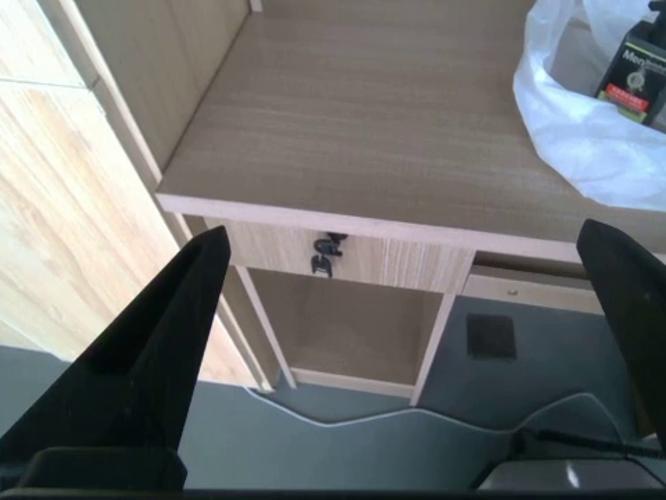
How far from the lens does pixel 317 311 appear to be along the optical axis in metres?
1.028

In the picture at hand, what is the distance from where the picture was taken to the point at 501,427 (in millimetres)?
986

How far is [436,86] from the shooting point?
52.7 cm

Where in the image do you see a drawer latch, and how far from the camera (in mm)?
[326, 250], 473 mm

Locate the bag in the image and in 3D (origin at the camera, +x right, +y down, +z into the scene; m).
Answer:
(609,163), at (0.249, -0.078, 0.392)

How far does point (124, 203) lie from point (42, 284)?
318 millimetres

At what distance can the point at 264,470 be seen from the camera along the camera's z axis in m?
0.974

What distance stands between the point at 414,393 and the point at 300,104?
2.179 feet

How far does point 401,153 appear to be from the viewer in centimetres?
46.7

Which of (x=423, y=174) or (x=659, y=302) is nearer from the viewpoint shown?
(x=659, y=302)

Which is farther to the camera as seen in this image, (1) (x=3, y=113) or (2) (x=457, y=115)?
(2) (x=457, y=115)

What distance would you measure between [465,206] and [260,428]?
2.620 ft

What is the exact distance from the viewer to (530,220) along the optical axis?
413mm

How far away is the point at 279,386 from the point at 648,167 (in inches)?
35.56

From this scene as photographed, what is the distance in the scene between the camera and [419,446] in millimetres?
977

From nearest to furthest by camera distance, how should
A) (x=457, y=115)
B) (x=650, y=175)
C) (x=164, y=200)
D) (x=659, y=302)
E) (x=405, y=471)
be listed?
(x=659, y=302) → (x=650, y=175) → (x=164, y=200) → (x=457, y=115) → (x=405, y=471)

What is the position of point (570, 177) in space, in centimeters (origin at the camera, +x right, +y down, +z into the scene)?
(23.1, -7.0, 42.6)

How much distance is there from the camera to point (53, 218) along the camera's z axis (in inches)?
20.90

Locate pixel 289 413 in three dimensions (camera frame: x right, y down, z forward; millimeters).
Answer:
(-97, 375, 1042)
